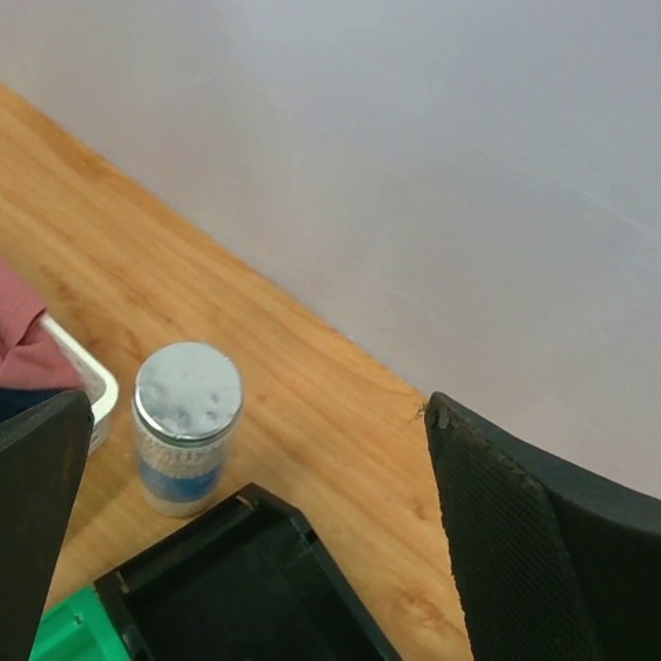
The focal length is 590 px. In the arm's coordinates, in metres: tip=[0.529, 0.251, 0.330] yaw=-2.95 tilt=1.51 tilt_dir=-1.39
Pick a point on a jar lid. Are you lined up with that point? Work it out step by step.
Jar lid: at (189, 395)
Going straight down, the gripper lands at: (175, 626)
Error right in the image ~ -0.011 m (measured in the arm's xy plane; from this camera angle, the point appears right of the landing spot)
Error up in the image ~ 0.083 m
Image right, in the arm's axes = (cos(yaw), sin(yaw)) = (cos(-2.95), sin(-2.95)) = (-0.982, -0.190)
Image up, in the arm's axes = (-sin(yaw), cos(yaw)) = (0.190, -0.982)
Move = error right * image right + error up * image up = -0.011 * (-0.982, -0.190) + 0.083 * (0.190, -0.982) = (0.027, -0.079) m
Target = tip + move = (0.529, 0.251) + (0.027, -0.079) = (0.556, 0.172) m
Length of the move = sqrt(0.027**2 + (-0.079)**2) = 0.083 m
Lined up (within 0.02 m)? 0.083 >= 0.02, so no
